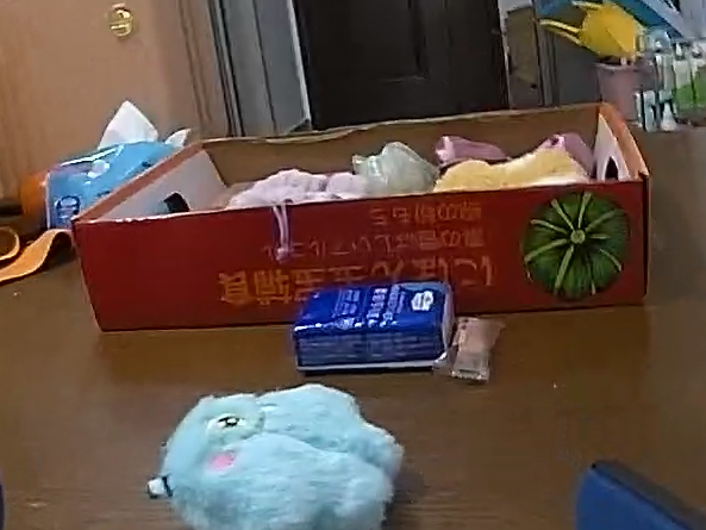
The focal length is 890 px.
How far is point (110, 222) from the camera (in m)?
0.503
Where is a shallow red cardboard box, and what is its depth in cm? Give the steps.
Location: (363, 275)
Edge pixels: (76, 243), (648, 201)
Size in the image = √((648 - 76)² + (243 - 201)²) = 574 px
Actual size ≈ 32.2 cm
Depth = focal length × actual size / size in the image = 890 × 32.2 / 574 = 49.9 cm
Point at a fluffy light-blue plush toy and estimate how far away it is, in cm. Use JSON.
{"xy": [280, 468], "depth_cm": 28.9}
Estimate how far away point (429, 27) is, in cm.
493.4
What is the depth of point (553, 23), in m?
2.929
